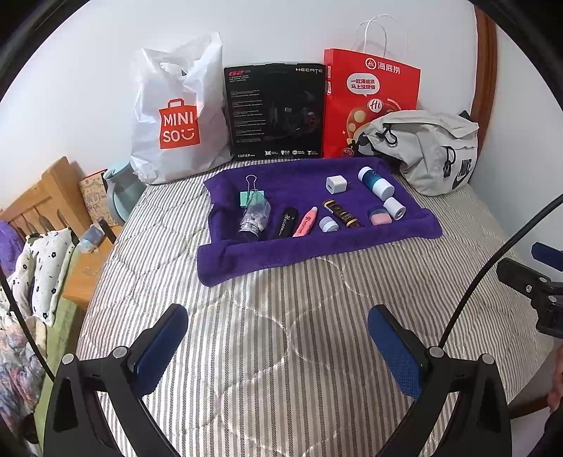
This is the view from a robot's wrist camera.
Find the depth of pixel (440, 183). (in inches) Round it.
The camera is 14 in from pixel (440, 183).

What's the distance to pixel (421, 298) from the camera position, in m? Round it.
Roughly 0.24 m.

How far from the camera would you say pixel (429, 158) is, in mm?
About 329 mm from the camera.

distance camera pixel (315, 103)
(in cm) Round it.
It's roughly 39 cm from the lens.

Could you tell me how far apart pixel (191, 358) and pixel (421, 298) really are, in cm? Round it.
That's roughly 30 cm.

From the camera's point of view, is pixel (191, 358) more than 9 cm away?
Yes.

